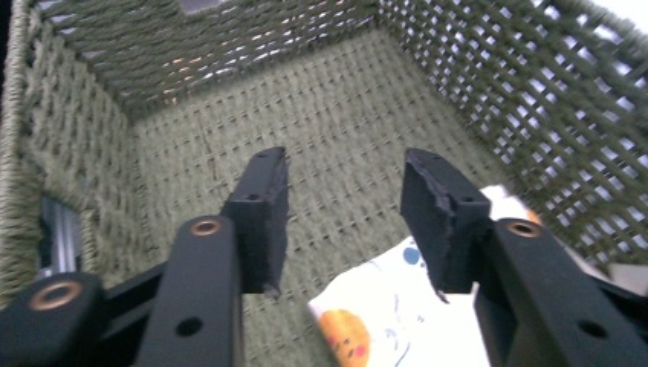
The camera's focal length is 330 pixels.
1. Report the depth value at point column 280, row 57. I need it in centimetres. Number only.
31.2
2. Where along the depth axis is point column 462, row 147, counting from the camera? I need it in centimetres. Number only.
24.6
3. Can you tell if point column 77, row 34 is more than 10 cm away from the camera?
Yes
